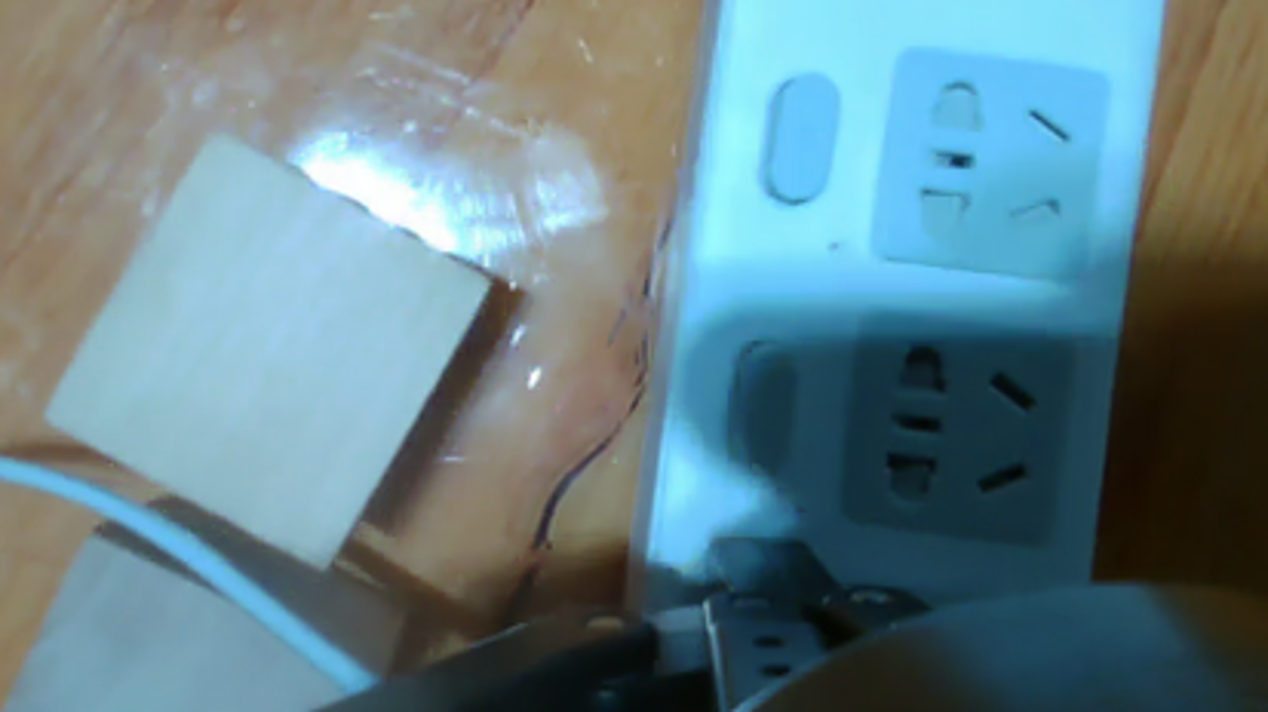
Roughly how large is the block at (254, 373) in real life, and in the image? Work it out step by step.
Physical size ≈ 5.0 cm
Edge pixels: (185, 499), (349, 204)
Size in the image = √((349 − 185)² + (499 − 204)²) = 338 px
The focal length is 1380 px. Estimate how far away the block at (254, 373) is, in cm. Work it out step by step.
Depth = focal length × physical size ÷ size in the image = 1380 × 5.0 ÷ 338 = 20.4 cm
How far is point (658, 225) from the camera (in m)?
0.25
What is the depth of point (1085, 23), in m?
0.20
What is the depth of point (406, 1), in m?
0.26
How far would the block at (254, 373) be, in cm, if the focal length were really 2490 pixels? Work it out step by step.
Depth = focal length × physical size ÷ size in the image = 2490 × 5.0 ÷ 338 = 36.8 cm
